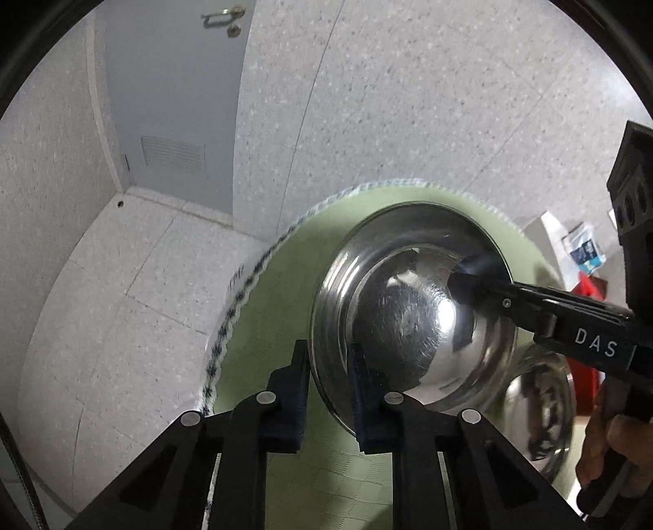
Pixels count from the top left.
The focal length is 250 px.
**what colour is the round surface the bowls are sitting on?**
It's pale green.

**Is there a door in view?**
Yes, there is.

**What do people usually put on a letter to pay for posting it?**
A postage stamp

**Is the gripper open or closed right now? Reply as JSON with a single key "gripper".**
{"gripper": "open"}

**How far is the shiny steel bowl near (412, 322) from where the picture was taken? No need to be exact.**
16 centimeters from the camera.

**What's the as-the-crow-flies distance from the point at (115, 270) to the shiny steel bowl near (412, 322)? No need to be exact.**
Roughly 134 centimeters.

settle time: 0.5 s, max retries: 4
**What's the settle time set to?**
The settle time is set to 0.5 s.

